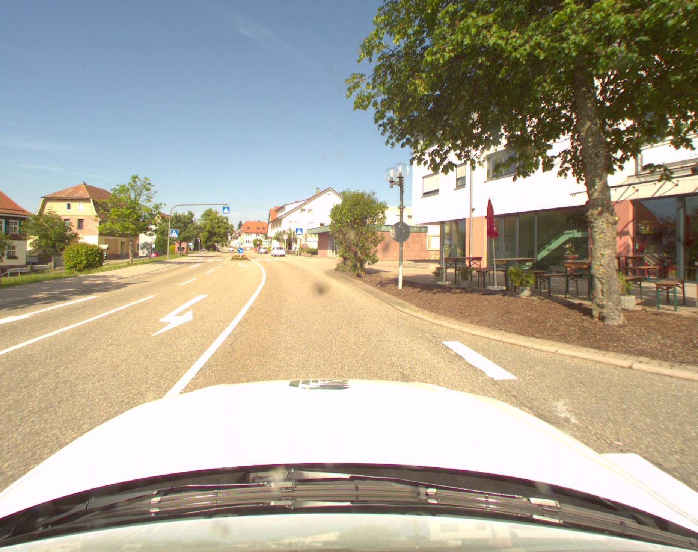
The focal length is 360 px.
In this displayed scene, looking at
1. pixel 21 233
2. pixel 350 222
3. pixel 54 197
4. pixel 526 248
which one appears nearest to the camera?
pixel 350 222

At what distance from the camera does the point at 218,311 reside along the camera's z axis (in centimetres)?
801

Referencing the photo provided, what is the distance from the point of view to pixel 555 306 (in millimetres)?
7219

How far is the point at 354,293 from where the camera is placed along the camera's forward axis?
36.8 feet

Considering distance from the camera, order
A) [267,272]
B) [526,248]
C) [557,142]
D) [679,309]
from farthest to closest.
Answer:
1. [526,248]
2. [267,272]
3. [679,309]
4. [557,142]

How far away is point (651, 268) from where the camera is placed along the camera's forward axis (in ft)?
37.3

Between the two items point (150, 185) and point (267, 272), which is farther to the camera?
point (150, 185)

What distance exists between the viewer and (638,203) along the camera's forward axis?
12.1 m

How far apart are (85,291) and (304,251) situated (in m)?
44.3

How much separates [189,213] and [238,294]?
140 ft

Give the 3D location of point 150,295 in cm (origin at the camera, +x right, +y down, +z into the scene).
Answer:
(-587, 58, 1031)

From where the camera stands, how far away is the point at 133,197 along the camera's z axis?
2466 centimetres

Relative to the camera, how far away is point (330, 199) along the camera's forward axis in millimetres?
69597

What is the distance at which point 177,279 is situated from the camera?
51.6 feet

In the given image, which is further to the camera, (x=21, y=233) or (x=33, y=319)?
(x=21, y=233)

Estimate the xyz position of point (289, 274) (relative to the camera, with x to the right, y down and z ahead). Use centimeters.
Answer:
(-309, -10, 1841)

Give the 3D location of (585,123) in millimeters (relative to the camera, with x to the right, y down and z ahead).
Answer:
(3726, -2406, 5986)

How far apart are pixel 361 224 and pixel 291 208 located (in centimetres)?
5517

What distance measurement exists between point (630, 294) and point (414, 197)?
16012mm

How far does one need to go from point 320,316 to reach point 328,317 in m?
0.18

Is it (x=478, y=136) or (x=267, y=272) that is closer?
(x=478, y=136)

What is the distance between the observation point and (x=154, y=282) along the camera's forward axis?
46.2 feet

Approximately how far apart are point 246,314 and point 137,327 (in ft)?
6.88
